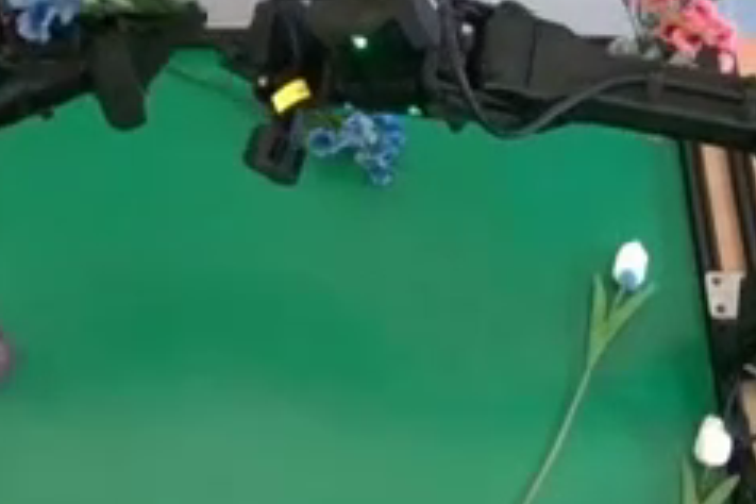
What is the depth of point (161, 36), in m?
0.770
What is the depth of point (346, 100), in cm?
75.0
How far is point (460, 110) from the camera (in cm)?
67.7
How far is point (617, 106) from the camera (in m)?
0.670
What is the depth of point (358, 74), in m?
0.732
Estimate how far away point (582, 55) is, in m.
0.676
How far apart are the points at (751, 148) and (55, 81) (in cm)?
48.8
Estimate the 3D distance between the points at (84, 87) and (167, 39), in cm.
7.2
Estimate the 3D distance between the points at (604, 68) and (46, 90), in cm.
39.7
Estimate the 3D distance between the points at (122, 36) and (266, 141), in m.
0.129
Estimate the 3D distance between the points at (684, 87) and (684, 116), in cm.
2.1
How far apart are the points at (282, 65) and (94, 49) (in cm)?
13.1
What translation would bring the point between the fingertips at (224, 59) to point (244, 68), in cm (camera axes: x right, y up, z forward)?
1.7, -1.2, -3.0
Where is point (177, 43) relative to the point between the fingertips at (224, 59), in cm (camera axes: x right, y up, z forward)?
-3.3, 0.3, -6.3
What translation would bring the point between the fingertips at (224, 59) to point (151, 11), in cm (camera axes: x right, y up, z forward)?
-5.5, 3.1, -4.6
